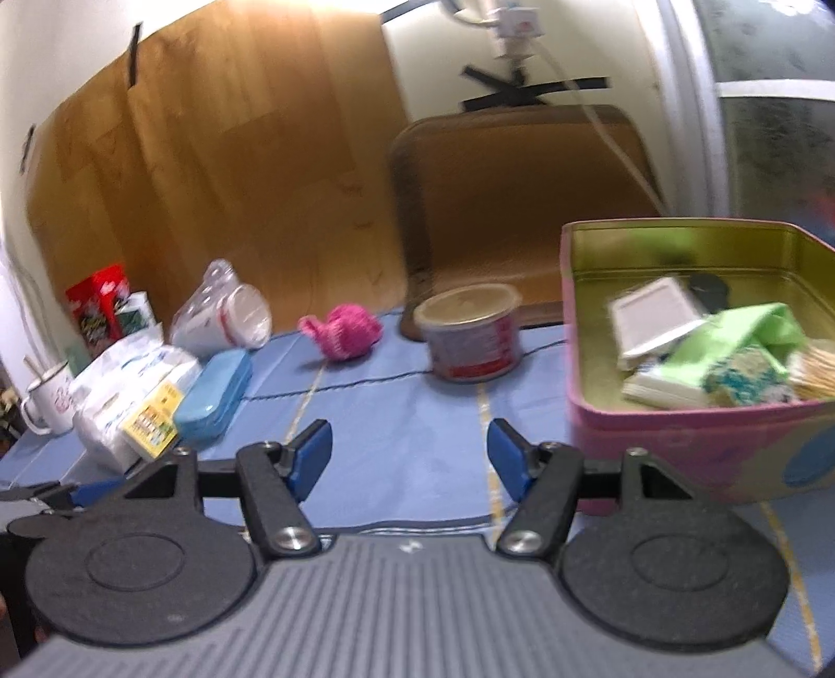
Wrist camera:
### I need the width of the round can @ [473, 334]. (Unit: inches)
approx. 3.0 in

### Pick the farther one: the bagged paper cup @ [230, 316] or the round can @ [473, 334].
the bagged paper cup

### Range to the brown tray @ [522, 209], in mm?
approx. 470 mm

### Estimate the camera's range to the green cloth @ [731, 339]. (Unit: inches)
approx. 8.3 in

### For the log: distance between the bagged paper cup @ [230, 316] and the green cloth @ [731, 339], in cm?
approx. 53.8 cm

